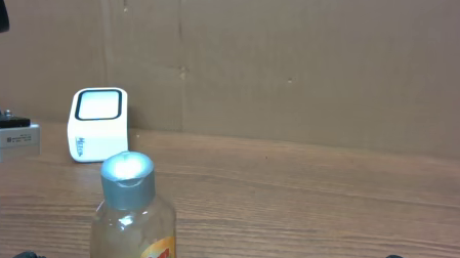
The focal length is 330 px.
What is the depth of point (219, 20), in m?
0.56
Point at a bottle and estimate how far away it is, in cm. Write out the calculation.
Pixel: (132, 233)
Edges: (90, 246), (175, 241)
Size in the image = sqrt((175 - 90)^2 + (246 - 241)^2) = 85 px
Actual size ≈ 5.3 cm
Depth = focal length * actual size / size in the image = 330 * 5.3 / 85 = 20.6 cm
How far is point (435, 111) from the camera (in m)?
0.56
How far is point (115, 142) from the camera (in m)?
0.52
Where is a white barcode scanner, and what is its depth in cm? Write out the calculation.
Pixel: (97, 140)
Edges: (67, 125), (126, 124)
Size in the image = sqrt((126 - 67)^2 + (125 - 124)^2) = 59 px
Actual size ≈ 8.8 cm
Depth = focal length * actual size / size in the image = 330 * 8.8 / 59 = 49.2 cm
